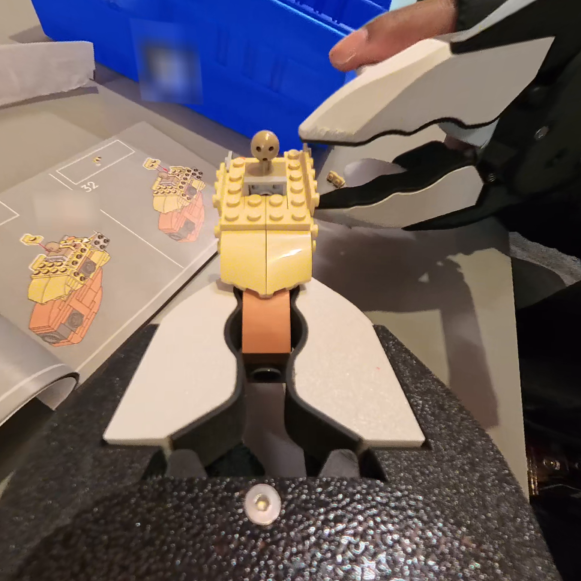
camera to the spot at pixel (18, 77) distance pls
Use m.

about 0.211 metres

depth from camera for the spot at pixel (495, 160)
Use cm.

about 15.8 centimetres

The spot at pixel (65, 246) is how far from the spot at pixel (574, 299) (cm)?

about 37.6 centimetres

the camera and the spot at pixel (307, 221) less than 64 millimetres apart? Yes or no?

no

